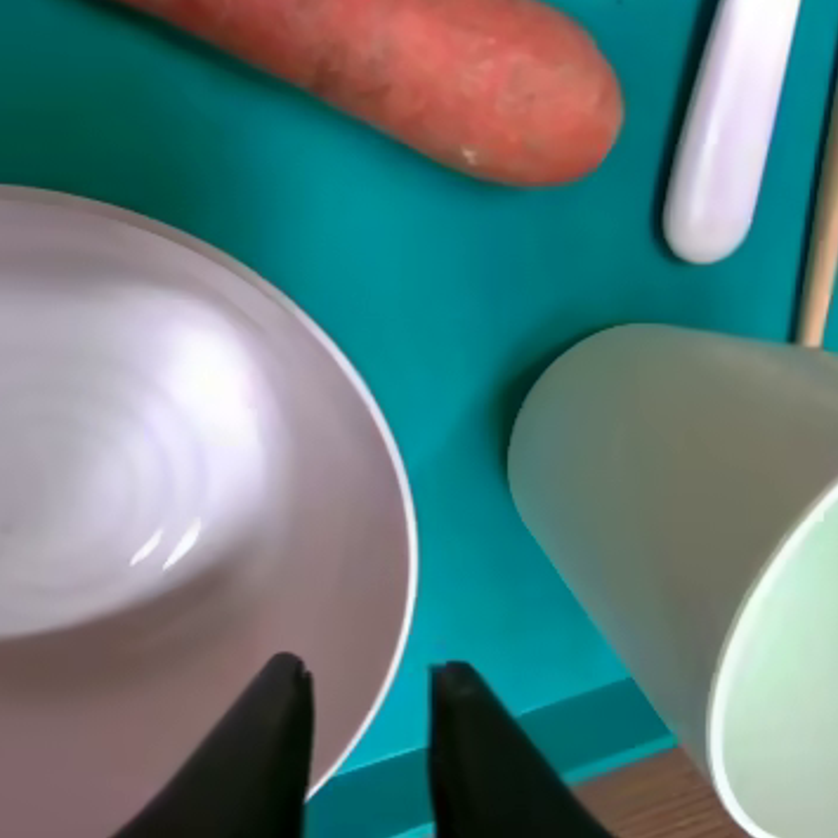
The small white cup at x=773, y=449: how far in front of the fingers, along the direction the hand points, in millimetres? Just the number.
23

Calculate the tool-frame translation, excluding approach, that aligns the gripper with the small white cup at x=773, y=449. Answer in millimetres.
right by 56, up by 22

